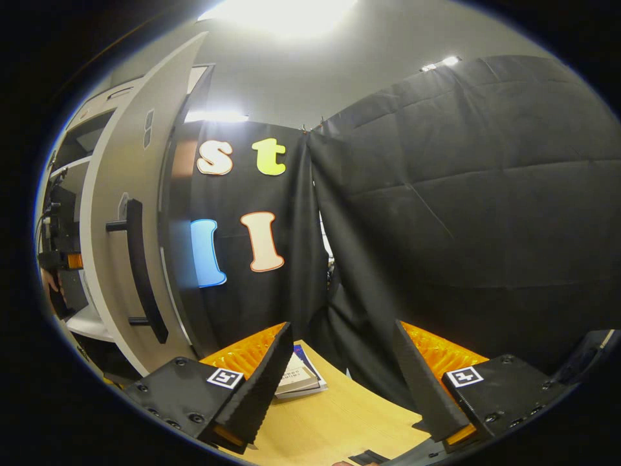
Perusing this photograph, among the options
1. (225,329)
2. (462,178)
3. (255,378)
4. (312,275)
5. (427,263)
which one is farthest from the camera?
(312,275)

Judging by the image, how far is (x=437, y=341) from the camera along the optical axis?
91mm

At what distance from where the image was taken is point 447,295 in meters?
0.500

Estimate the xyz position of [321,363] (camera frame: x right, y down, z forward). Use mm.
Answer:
(23, 598, 682)

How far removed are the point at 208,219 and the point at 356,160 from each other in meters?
0.679

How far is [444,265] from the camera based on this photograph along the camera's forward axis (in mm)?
508

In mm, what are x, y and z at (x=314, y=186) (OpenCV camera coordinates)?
(18, -277, 1063)

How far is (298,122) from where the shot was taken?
1.280m

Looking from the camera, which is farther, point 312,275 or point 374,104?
point 312,275

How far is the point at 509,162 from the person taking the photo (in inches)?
12.04

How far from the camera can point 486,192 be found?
1.248 feet

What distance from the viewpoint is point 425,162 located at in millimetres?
533

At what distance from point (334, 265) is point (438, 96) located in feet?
3.089

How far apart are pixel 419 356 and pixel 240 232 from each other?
907 mm

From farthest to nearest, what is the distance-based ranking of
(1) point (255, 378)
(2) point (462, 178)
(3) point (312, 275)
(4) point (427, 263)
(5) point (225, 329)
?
(3) point (312, 275), (5) point (225, 329), (4) point (427, 263), (2) point (462, 178), (1) point (255, 378)

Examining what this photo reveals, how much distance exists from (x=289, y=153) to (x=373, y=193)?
24.78 inches

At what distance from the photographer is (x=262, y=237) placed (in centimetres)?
95.3

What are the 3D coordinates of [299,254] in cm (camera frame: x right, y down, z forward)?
(-5.6, 11.9, 99.5)

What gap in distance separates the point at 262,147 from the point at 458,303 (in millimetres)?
1172

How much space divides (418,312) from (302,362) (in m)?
0.468

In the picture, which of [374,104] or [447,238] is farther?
[374,104]

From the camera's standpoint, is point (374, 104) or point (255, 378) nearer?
point (255, 378)

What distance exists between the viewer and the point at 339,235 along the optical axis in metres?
0.895
